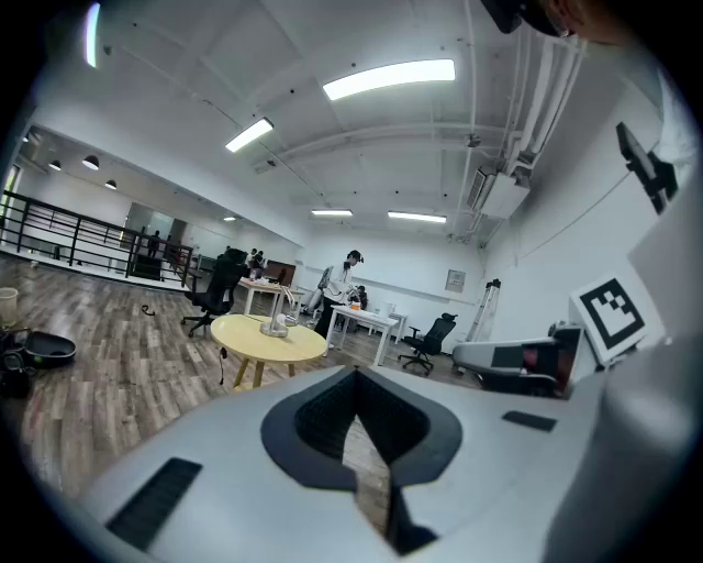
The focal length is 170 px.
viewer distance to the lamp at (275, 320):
0.80 metres.
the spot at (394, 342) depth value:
4.00 metres.
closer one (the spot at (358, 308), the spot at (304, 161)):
The spot at (358, 308).
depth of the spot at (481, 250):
3.79 metres.
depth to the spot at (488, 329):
2.58 metres.
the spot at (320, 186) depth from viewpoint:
3.95 metres.
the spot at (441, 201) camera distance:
3.21 metres.
